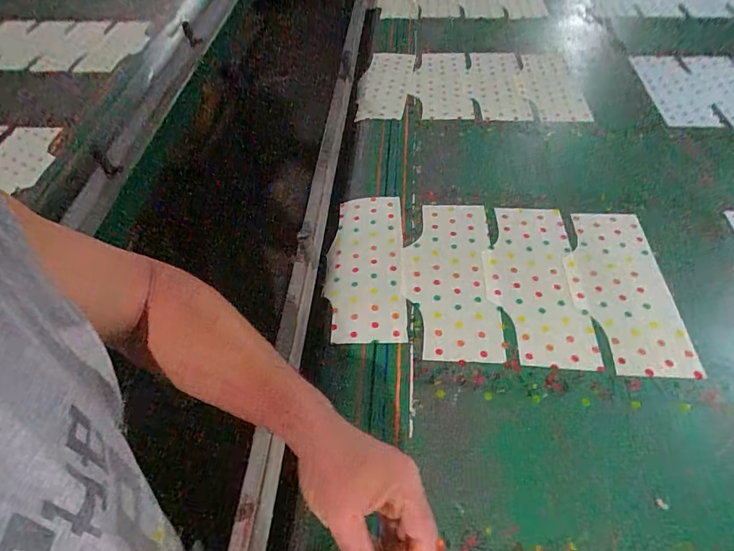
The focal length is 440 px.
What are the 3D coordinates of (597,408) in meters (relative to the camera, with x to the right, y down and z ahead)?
(0.271, 0.156, 0.514)

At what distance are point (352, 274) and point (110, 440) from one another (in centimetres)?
41.0

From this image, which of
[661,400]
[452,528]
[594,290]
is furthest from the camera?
[594,290]

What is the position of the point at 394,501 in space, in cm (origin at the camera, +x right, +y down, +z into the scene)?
(2.1, 17.1, 33.2)

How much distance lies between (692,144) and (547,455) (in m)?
0.806

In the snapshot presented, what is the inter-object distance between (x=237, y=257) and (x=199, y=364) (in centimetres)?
31.7

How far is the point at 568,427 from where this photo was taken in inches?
19.71

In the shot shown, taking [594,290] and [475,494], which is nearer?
[475,494]

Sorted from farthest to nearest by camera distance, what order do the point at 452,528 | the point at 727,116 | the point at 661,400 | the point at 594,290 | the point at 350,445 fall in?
the point at 727,116 → the point at 594,290 → the point at 661,400 → the point at 452,528 → the point at 350,445

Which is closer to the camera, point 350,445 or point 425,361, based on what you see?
point 350,445

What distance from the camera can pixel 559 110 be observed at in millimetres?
913

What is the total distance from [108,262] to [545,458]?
0.484 metres

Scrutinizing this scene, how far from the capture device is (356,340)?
58.7cm

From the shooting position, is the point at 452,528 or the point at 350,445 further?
the point at 452,528

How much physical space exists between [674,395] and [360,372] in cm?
38.0

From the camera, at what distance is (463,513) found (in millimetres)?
451

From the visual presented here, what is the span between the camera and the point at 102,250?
1.265ft

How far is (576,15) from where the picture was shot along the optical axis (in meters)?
1.340

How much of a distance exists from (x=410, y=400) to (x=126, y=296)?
12.92 inches

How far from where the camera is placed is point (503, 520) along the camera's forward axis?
44.4 centimetres

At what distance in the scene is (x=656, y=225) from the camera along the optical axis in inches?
40.70

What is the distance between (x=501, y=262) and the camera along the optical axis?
26.16 inches

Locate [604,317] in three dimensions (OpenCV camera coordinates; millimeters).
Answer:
(327, 57, 601)
